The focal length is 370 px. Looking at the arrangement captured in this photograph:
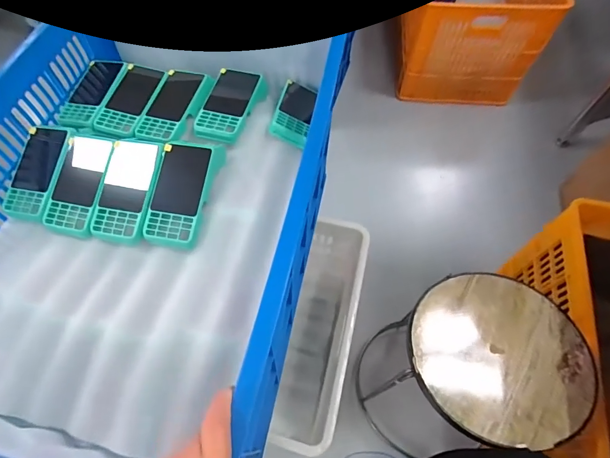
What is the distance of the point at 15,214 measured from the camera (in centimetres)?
51.2

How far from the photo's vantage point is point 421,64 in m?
1.457

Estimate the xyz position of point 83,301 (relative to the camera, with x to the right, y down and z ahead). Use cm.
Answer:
(-28.1, 9.2, 44.1)

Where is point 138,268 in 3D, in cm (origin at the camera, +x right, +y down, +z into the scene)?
(-22.5, 5.3, 47.5)

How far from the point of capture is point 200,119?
574 millimetres

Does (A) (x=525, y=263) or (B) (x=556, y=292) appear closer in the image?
(B) (x=556, y=292)

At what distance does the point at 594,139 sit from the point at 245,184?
4.497ft

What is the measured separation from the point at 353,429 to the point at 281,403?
23.2cm

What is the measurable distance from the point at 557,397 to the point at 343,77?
1385mm

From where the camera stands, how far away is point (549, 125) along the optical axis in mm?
1402

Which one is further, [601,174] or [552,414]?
[601,174]

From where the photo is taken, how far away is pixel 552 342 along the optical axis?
669mm

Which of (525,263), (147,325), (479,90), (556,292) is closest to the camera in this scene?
(147,325)

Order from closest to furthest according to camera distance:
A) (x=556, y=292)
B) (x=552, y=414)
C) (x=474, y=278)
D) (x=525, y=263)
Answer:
(x=552, y=414)
(x=474, y=278)
(x=556, y=292)
(x=525, y=263)

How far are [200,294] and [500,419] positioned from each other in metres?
0.501

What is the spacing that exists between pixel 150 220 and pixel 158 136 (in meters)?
0.160

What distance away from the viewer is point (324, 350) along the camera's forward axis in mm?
975

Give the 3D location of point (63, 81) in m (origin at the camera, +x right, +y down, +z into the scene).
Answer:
(-0.414, -0.251, 0.593)

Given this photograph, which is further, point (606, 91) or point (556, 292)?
point (606, 91)

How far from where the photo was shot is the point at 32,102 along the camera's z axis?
0.539m

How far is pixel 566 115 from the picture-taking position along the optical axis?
4.504ft

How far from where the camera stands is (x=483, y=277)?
28.61 inches

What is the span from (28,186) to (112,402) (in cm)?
41.1
